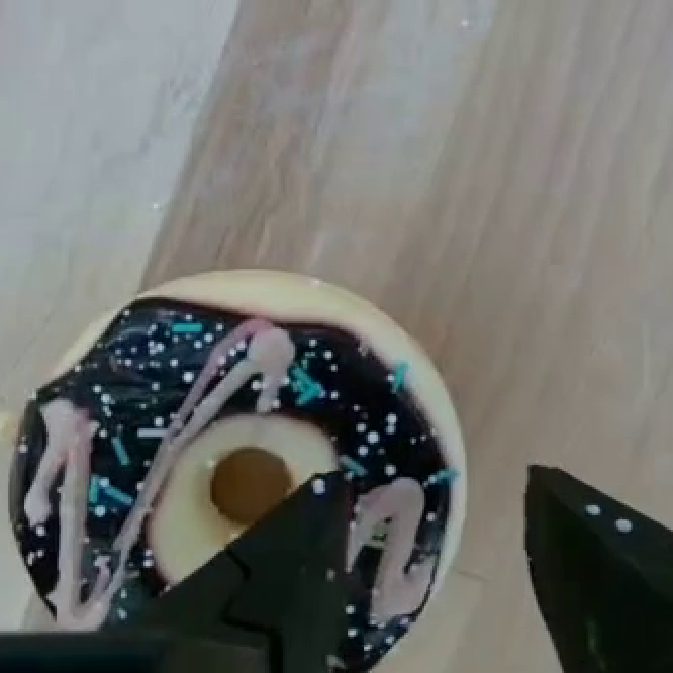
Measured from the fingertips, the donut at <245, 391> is 3.5 cm away.
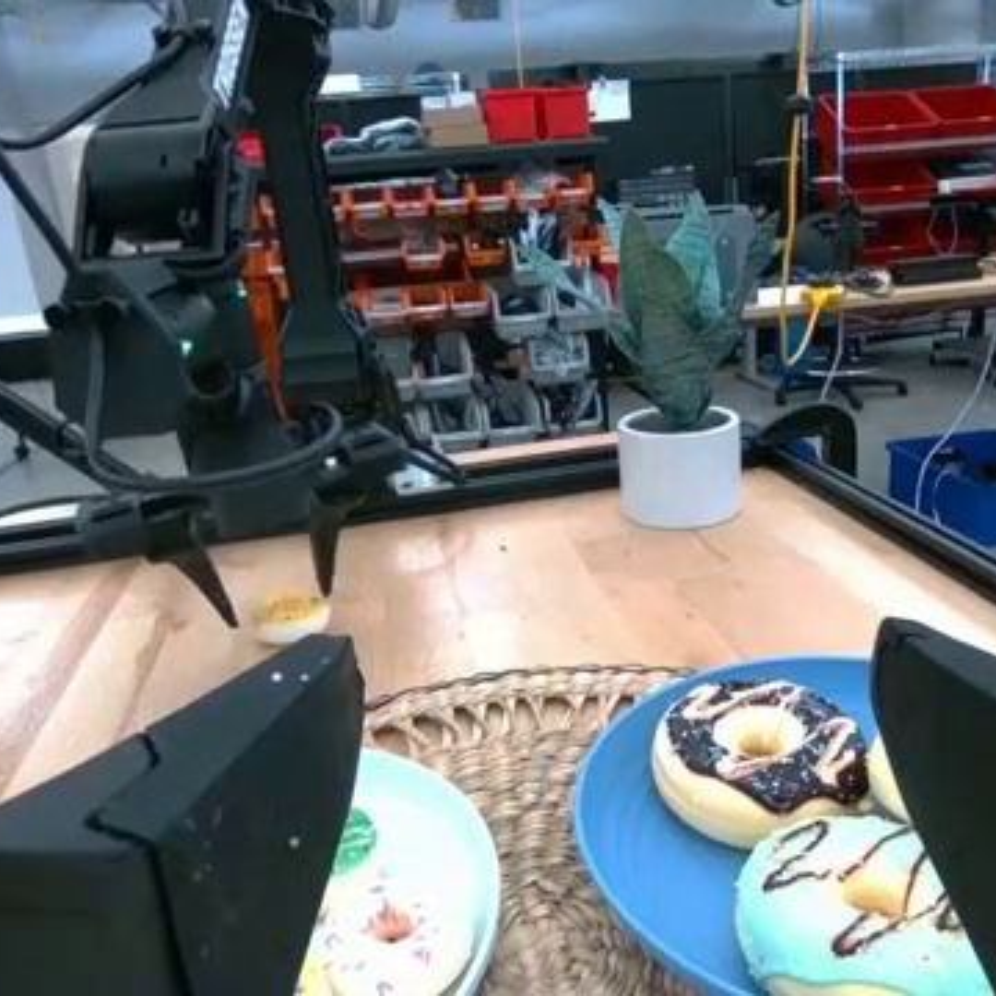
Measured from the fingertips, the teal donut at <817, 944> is 18.2 cm away.
